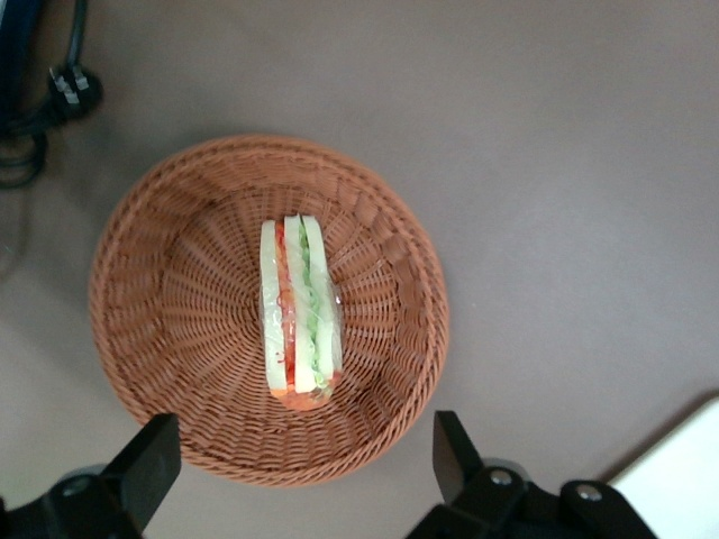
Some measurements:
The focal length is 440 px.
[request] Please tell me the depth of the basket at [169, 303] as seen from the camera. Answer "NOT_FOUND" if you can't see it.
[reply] Around 0.396 metres.
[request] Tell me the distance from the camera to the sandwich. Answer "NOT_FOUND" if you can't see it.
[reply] Around 0.305 metres.
